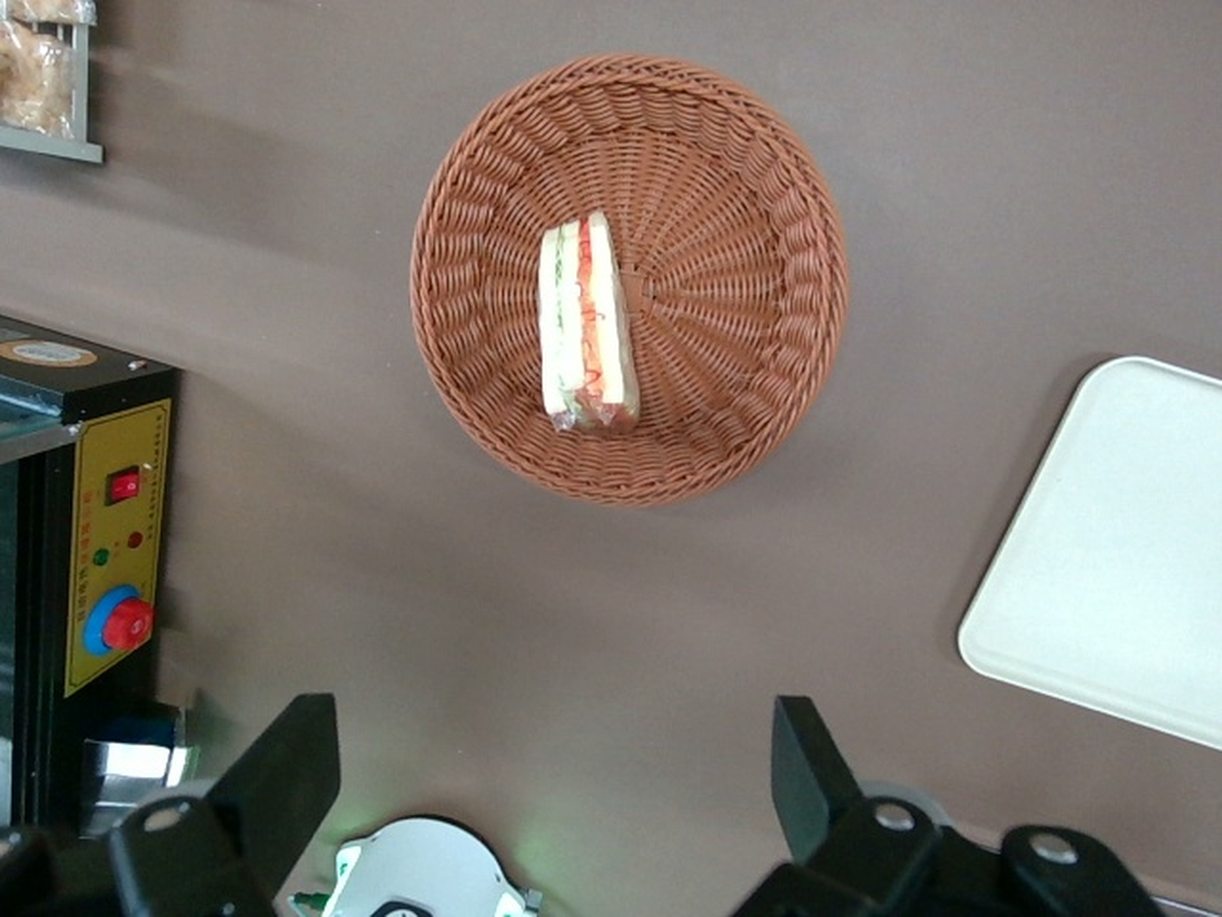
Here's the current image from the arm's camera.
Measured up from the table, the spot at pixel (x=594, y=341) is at 10 cm.
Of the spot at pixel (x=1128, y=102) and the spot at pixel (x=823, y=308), the spot at pixel (x=823, y=308) is higher.
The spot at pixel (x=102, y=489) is 9 cm above the table.
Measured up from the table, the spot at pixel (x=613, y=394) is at 12 cm.
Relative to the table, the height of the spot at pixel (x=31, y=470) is 14 cm.
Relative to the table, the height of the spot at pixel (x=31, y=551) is 14 cm.
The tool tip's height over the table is 42 cm.
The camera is 56 cm above the table.
